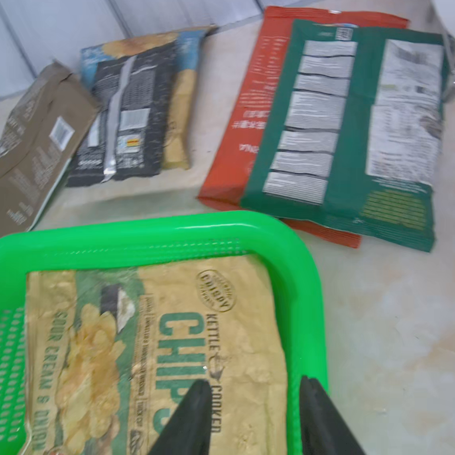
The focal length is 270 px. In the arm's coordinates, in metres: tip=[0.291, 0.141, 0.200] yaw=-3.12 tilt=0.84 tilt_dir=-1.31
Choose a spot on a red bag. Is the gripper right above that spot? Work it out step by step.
Red bag: pixel (222, 190)
Spot straight below the gripper: (294, 359)
Offset right in the image: about -0.086 m
Offset up in the image: about 0.165 m
Image right, in the arm's axes = (cos(yaw), sin(yaw)) = (cos(-3.12), sin(-3.12)) = (-1.000, -0.022)
Image up, in the arm's axes = (-sin(yaw), cos(yaw)) = (0.022, -1.000)
Move = offset right * image right + offset up * image up = -0.086 * (-1.000, -0.022) + 0.165 * (0.022, -1.000) = (0.090, -0.163) m
Goal = tip + move = (0.291, 0.141) + (0.090, -0.163) = (0.381, -0.022) m
Length of the move = sqrt(0.090^2 + (-0.163)^2) = 0.186 m
Lined up (within 0.02 m)? 0.186 >= 0.02, so no
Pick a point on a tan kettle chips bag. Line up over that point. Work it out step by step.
Tan kettle chips bag: pixel (129, 332)
Spot straight below the gripper: (294, 359)
Offset right in the image: about -0.185 m
Offset up in the image: about 0.016 m
Image right, in the arm's axes = (cos(yaw), sin(yaw)) = (cos(-3.12), sin(-3.12)) = (-1.000, -0.022)
Image up, in the arm's axes = (-sin(yaw), cos(yaw)) = (0.022, -1.000)
Move = offset right * image right + offset up * image up = -0.185 * (-1.000, -0.022) + 0.016 * (0.022, -1.000) = (0.185, -0.012) m
Goal = tip + move = (0.291, 0.141) + (0.185, -0.012) = (0.476, 0.129) m
Length of the move = sqrt(0.185^2 + (-0.012)^2) = 0.185 m
Lined up to begin with (within 0.02 m)? 0.185 >= 0.02, so no
